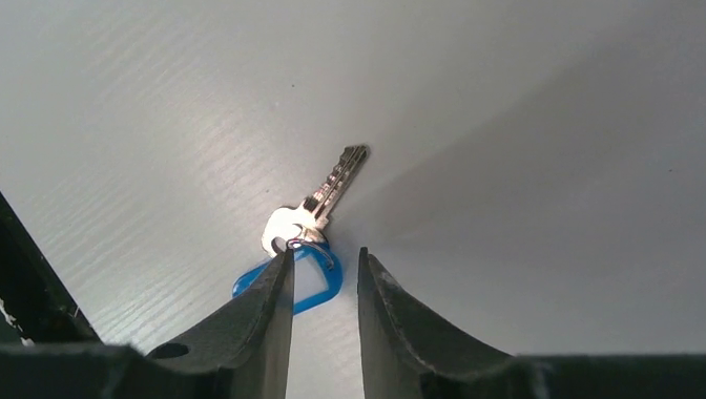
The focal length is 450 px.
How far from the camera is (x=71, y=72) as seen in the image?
6.86 inches

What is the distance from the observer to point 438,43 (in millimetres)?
144

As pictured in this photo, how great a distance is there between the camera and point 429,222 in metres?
0.155

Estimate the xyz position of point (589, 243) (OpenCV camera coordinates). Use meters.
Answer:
(0.074, 0.014, 0.145)

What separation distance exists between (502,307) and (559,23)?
0.090m

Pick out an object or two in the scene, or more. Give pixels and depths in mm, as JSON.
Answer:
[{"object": "blue key", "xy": [334, 183], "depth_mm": 159}]

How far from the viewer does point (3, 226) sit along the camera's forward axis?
20.5 cm

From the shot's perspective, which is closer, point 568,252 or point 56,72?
point 568,252

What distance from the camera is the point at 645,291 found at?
14.4 cm

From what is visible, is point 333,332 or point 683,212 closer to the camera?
point 683,212

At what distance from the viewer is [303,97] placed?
156 millimetres

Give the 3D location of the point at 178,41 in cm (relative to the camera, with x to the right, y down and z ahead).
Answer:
(-6.4, -5.8, 16.3)

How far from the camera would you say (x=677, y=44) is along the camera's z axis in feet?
0.431

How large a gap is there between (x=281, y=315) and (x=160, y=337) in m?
0.110

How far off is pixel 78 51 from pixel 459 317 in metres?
0.176

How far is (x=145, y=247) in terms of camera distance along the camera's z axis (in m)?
0.181

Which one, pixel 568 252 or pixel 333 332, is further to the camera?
pixel 333 332

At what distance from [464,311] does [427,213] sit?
0.037 meters
